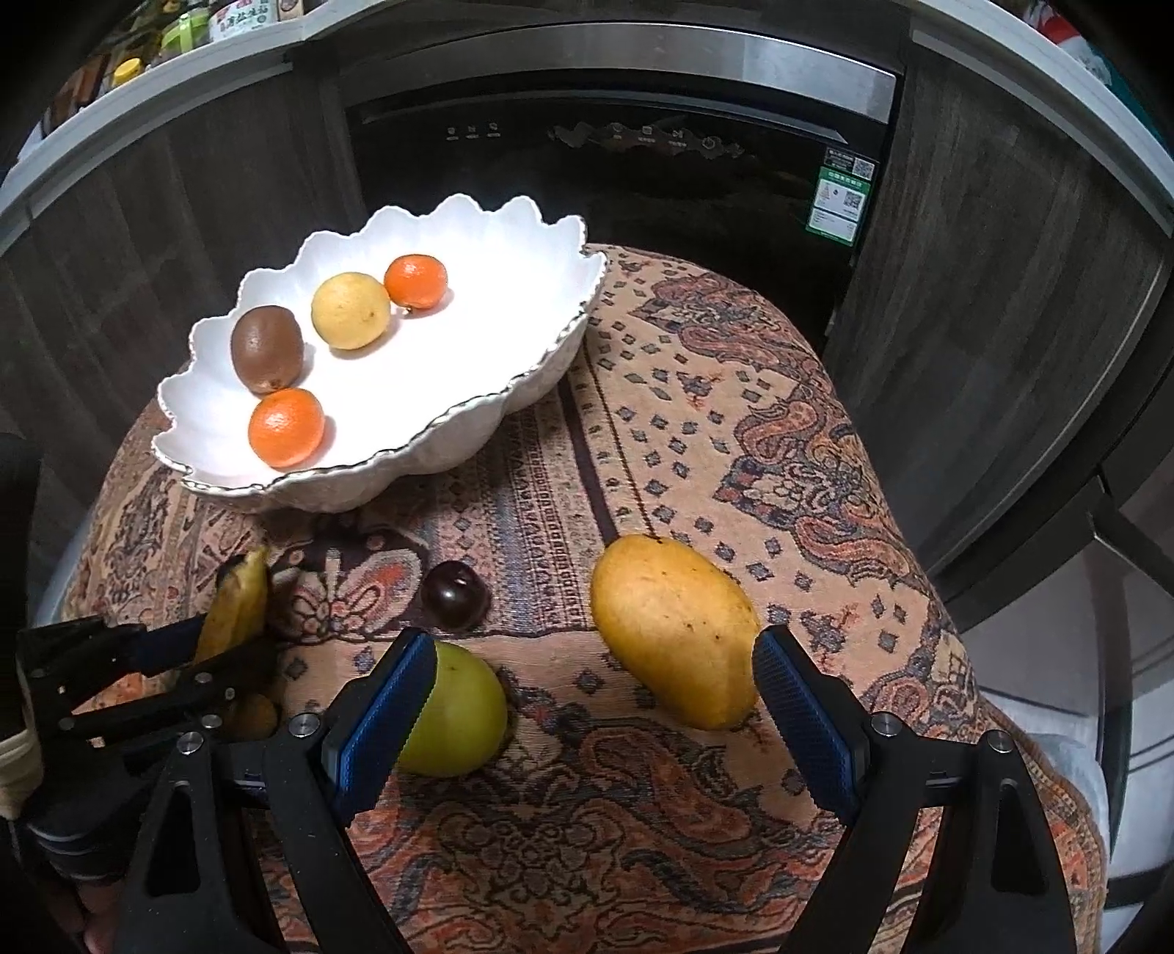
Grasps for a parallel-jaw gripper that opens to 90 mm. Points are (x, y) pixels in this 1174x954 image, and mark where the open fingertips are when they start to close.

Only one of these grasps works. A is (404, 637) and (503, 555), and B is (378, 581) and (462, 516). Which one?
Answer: A

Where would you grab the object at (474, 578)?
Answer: [[412, 636], [505, 567]]

